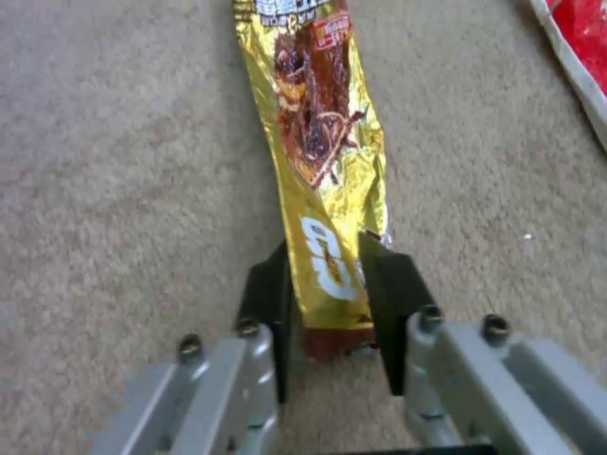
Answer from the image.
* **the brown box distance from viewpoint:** Not found.
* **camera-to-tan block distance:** Not in view.
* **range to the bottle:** Not in view.
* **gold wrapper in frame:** Yes.
